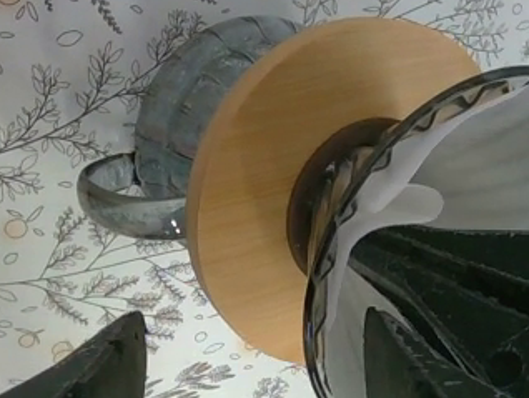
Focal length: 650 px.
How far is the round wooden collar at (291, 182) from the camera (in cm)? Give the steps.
Real span ~ 10.6 cm
Endpoints: (216, 308), (389, 20)
Span in the image = sqrt((389 - 216)**2 + (308 - 20)**2) = 336 px
Depth = focal length * real span / span in the image = 650 * 10.6 / 336 = 20.5 cm
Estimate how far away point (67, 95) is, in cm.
26.6
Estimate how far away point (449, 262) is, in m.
0.151
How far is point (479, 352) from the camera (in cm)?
13.3
